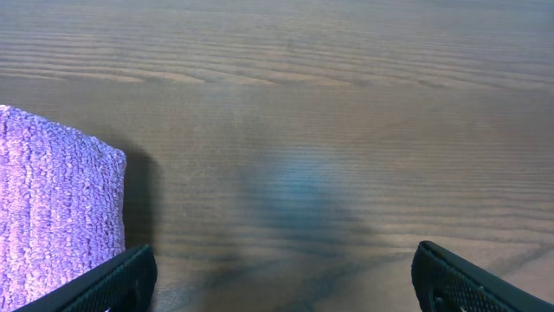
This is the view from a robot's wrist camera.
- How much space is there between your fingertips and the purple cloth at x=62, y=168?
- roughly 4.7 in
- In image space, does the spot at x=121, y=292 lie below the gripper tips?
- yes
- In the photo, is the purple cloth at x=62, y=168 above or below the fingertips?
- above
